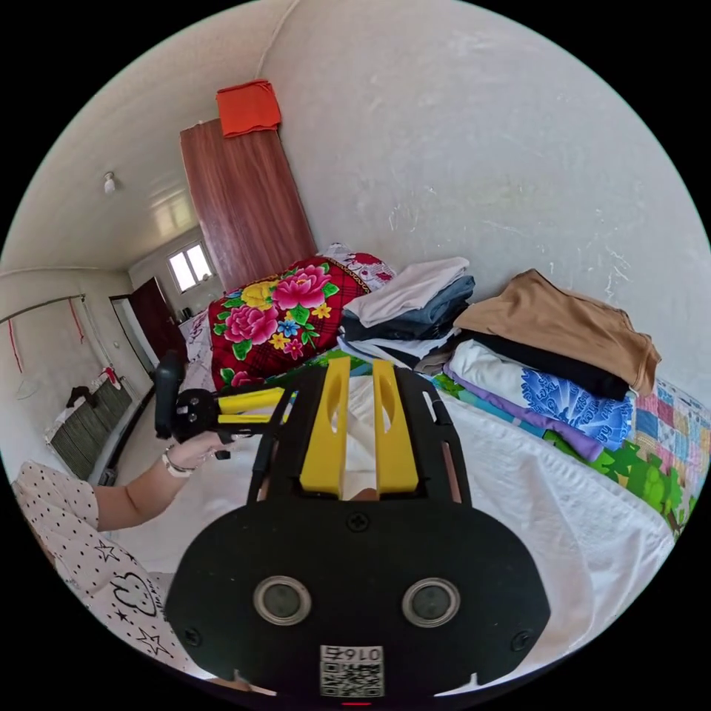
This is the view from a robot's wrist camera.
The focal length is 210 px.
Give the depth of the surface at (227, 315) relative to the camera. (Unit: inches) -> About 36.0 in
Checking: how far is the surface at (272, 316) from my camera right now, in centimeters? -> About 91.0 cm
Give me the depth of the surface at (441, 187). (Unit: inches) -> About 24.4 in
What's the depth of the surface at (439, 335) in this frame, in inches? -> About 23.4 in
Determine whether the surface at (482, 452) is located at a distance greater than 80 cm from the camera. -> Nope
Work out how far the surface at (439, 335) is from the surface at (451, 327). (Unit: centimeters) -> About 6.9 cm
